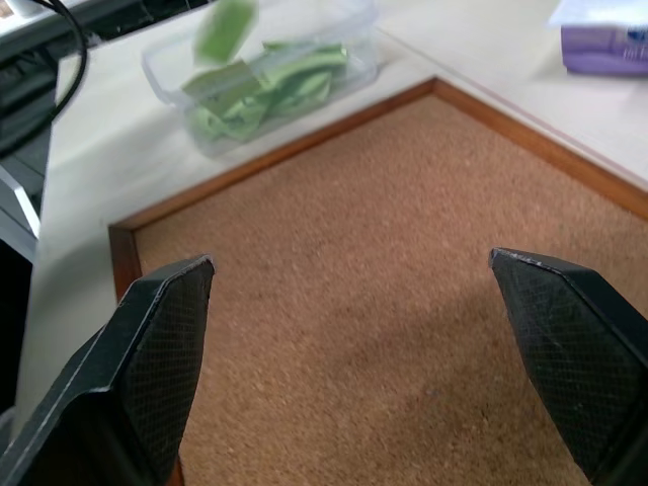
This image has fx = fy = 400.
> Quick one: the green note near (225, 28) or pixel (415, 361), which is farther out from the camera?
green note near (225, 28)
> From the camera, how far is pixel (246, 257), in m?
0.25
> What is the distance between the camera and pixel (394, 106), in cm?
33
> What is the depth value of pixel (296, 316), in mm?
212
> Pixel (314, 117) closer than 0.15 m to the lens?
No
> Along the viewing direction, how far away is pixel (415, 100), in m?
0.33
